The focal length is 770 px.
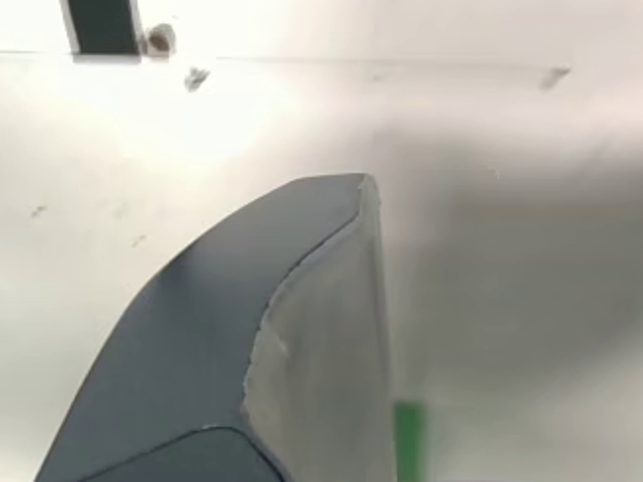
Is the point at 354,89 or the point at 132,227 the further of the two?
the point at 132,227

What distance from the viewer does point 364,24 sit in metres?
0.21

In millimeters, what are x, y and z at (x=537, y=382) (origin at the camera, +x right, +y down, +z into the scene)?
(76, 50, 265)

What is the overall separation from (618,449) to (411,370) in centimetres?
8.5

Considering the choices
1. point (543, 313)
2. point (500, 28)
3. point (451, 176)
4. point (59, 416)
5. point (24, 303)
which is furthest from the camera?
point (59, 416)

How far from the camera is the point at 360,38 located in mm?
212

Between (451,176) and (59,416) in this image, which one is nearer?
(451,176)

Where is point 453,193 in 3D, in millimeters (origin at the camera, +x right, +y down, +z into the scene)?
(40, -14, 233)

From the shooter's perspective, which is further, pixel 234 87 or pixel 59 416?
pixel 59 416

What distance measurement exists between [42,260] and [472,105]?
152 mm

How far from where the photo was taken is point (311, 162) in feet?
0.77

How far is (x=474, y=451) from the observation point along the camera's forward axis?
11.24 inches

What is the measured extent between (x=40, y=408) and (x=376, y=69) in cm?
18.7

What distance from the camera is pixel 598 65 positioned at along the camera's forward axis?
20.7 centimetres

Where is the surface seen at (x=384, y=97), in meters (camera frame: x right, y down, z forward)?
(0.018, -0.041, 0.220)

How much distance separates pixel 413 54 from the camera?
0.21 metres

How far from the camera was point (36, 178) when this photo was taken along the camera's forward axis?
9.75 inches

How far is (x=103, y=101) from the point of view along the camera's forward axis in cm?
23.1

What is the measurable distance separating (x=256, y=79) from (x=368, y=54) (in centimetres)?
3.3

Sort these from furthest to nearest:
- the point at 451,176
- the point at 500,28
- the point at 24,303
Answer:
1. the point at 24,303
2. the point at 451,176
3. the point at 500,28

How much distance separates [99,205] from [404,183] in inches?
3.85

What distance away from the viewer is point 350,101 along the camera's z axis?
22.2cm

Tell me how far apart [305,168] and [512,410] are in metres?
0.12
